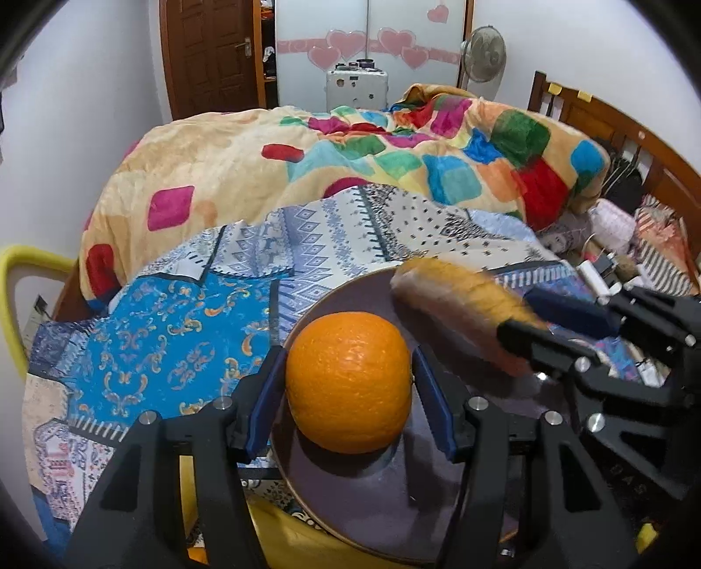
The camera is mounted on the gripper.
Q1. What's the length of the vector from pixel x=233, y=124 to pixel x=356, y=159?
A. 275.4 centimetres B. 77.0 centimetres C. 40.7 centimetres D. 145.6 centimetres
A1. C

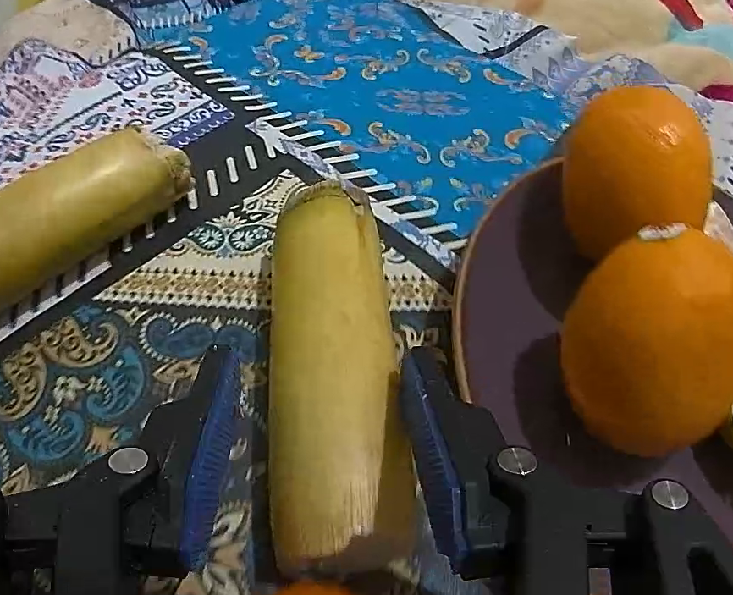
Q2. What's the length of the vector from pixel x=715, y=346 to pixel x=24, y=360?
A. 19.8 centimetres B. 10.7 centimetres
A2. A

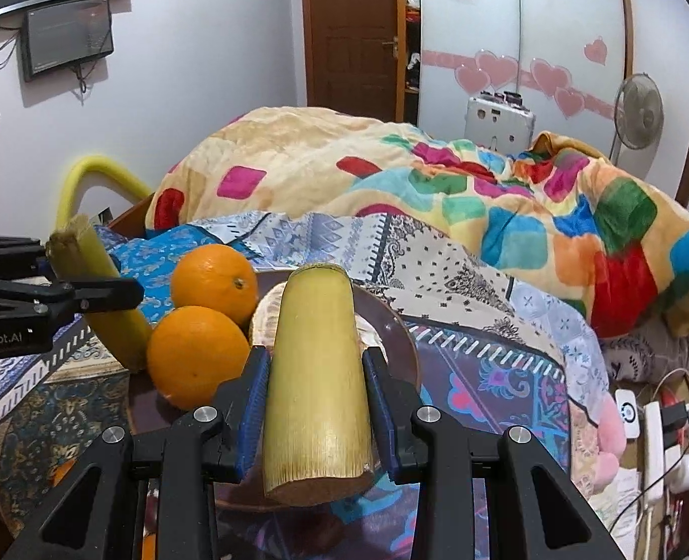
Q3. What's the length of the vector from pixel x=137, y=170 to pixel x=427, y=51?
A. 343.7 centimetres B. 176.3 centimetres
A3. B

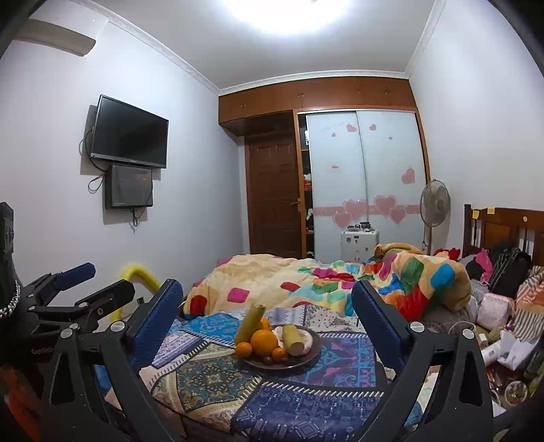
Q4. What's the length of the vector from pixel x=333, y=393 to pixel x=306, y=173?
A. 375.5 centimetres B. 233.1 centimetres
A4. B

